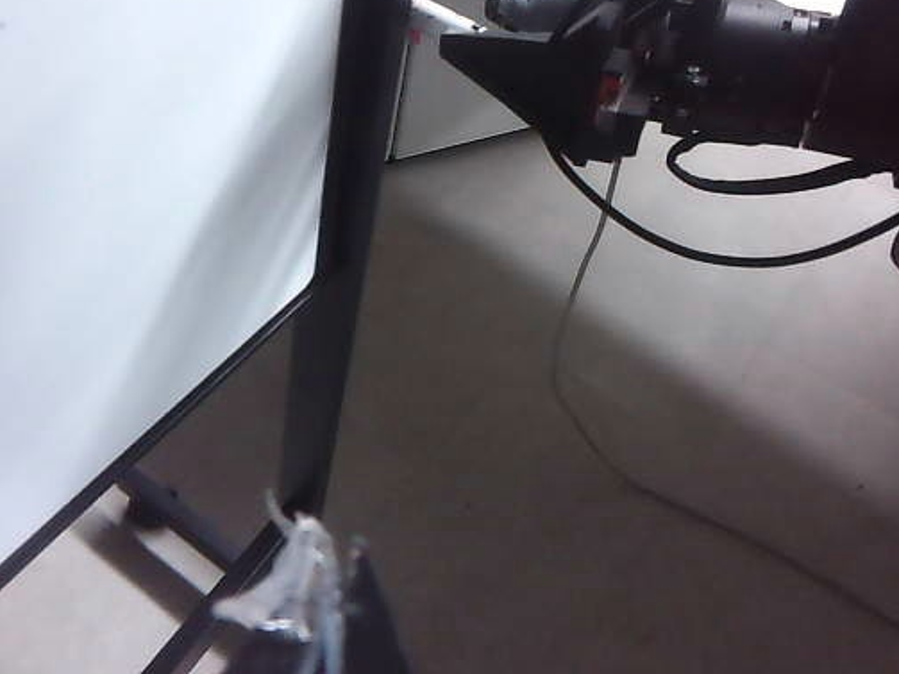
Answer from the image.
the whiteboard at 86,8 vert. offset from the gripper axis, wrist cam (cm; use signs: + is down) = -2.3
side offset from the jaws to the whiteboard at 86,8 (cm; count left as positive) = 9.1
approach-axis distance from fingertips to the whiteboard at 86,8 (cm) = 18.3
